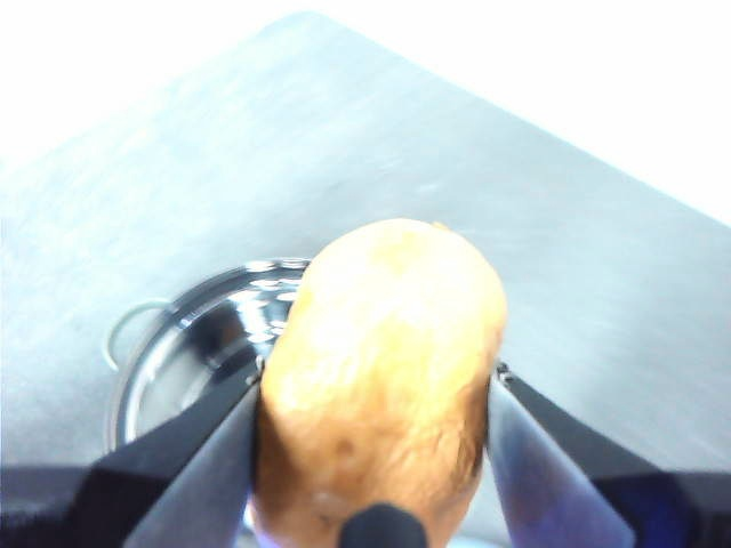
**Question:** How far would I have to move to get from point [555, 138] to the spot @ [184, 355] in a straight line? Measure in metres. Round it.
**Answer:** roughly 0.54m

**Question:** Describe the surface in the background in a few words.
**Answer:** A plain, pale grey tabletop

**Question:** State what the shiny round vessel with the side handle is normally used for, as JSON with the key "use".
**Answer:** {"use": "cooking food"}

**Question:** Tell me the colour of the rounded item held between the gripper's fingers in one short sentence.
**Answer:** The held item is brown-orange.

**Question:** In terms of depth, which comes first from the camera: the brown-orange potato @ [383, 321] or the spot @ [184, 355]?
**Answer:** the brown-orange potato

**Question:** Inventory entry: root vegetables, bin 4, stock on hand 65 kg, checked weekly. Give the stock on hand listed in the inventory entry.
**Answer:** 65 kg

